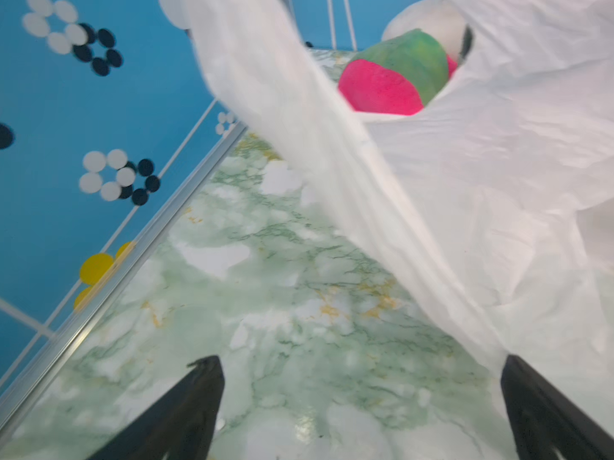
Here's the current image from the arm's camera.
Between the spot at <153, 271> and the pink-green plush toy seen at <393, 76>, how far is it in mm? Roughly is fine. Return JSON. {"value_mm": 240}
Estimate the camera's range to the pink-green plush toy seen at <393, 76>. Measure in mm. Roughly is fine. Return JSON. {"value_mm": 211}
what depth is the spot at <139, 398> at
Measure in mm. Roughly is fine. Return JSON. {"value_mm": 199}
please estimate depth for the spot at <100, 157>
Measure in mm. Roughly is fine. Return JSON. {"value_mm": 293}
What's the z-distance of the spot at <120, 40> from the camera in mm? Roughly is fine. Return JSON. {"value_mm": 281}
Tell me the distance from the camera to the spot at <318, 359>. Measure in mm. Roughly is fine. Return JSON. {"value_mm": 183}
